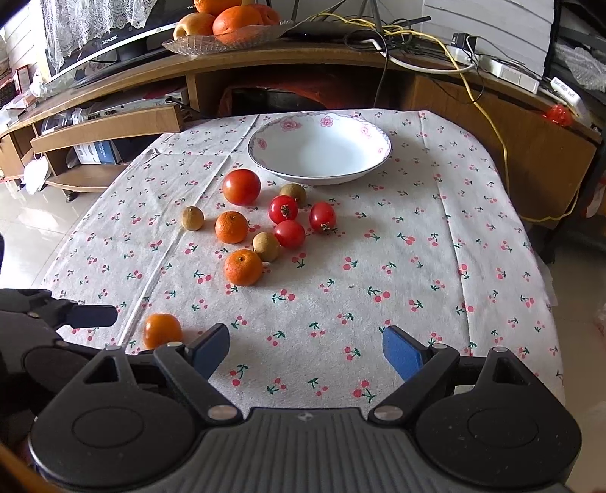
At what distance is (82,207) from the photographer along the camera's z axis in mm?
764

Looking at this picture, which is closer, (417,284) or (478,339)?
(478,339)

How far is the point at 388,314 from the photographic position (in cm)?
22.3

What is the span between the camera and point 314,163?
13.94 inches

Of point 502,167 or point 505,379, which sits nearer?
point 505,379

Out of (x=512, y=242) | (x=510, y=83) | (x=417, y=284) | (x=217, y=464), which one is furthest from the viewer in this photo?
(x=510, y=83)

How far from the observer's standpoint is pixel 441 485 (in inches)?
1.31

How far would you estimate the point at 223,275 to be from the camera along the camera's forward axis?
0.254m

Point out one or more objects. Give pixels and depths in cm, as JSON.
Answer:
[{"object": "wooden shelf", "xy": [341, 57], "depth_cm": 36.3}]

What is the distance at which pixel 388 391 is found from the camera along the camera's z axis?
185 millimetres

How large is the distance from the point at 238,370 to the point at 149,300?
11.4 cm

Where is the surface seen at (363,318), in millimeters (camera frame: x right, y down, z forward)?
(47, 45, 224)

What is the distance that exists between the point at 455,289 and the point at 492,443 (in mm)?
218

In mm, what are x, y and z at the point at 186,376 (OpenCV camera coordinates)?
(-34, 32, 70)

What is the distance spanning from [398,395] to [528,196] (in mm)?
613

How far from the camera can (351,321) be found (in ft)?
0.729

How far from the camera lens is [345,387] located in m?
0.189

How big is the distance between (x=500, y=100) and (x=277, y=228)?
45.8 centimetres
